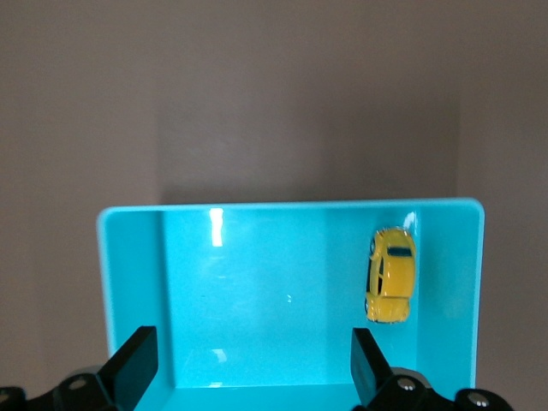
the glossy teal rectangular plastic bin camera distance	380 mm
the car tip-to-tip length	94 mm
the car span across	44 mm
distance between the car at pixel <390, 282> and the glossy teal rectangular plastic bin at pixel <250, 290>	154 mm
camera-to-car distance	323 mm
